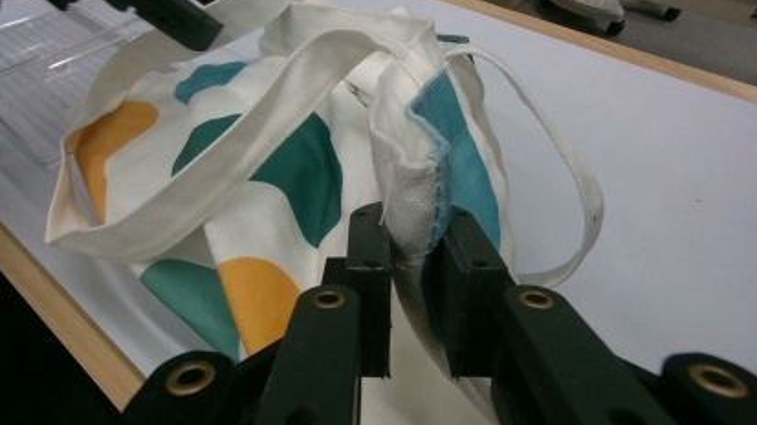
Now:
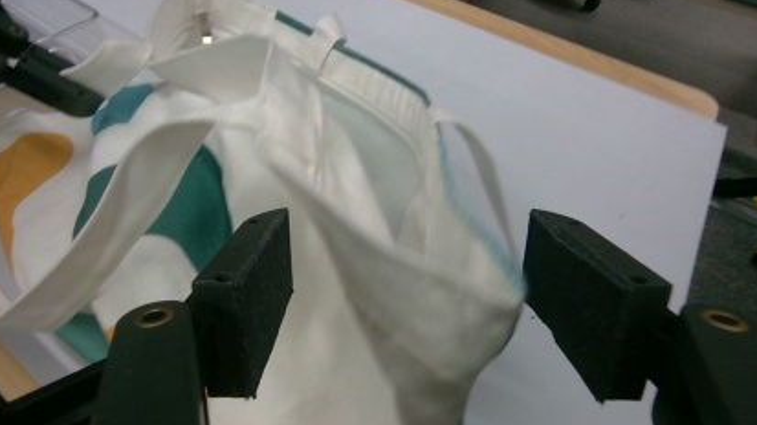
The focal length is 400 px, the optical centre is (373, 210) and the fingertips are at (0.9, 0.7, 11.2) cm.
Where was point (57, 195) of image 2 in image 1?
[148, 149]
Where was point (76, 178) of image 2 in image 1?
[166, 135]
